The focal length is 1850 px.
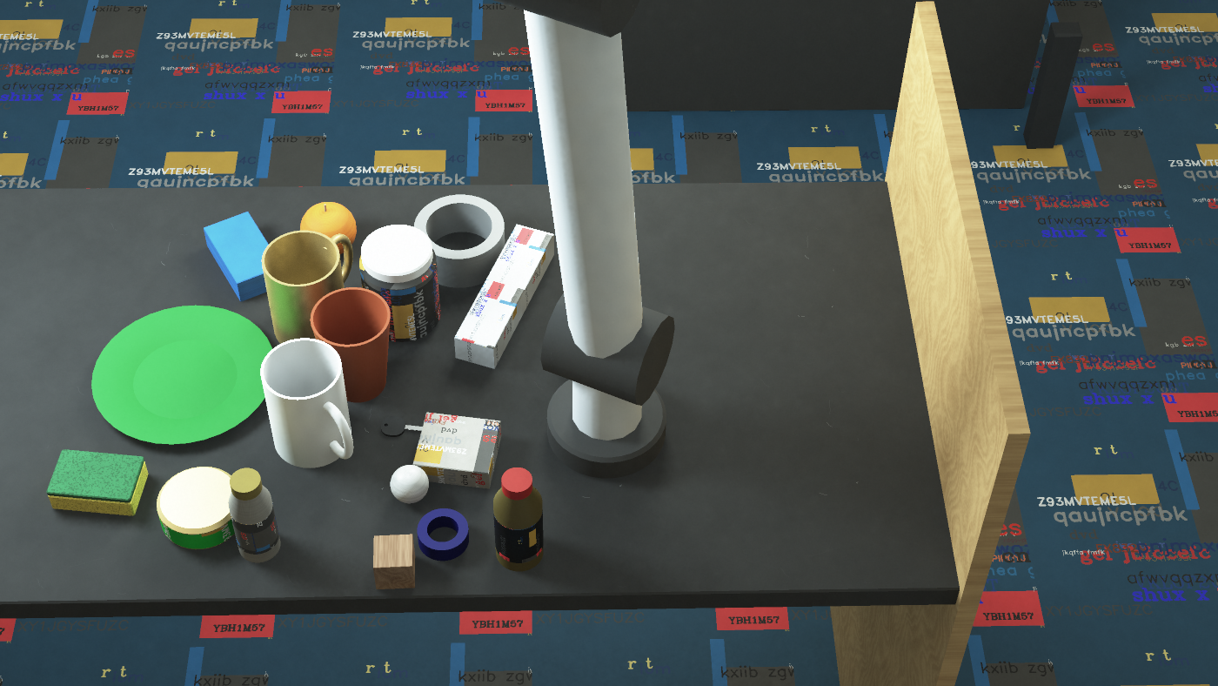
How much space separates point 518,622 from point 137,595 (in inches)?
37.90

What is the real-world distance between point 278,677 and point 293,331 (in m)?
0.82

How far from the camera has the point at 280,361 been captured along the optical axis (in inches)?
75.87

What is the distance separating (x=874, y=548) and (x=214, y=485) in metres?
0.68

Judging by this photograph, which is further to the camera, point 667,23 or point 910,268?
point 667,23

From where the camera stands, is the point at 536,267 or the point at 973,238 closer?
the point at 973,238

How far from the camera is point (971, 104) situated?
347.4 centimetres

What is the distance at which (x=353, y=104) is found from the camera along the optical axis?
136.74 inches

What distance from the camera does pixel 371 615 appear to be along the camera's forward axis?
107.76 inches

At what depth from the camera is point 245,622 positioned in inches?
107.37

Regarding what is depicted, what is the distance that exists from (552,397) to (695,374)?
171mm

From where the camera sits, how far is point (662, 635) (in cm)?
272.3

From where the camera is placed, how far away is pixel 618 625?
8.965 feet

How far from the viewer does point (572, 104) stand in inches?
59.07

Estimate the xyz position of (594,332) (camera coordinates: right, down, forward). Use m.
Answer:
(-0.014, -0.011, 1.793)

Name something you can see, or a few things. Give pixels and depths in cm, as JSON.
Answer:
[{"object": "bottle", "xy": [518, 521], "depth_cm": 180.6}, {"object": "plate", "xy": [181, 374], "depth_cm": 202.8}]

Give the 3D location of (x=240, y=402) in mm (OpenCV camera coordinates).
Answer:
(-397, 64, 1995)

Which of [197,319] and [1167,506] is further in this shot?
[1167,506]
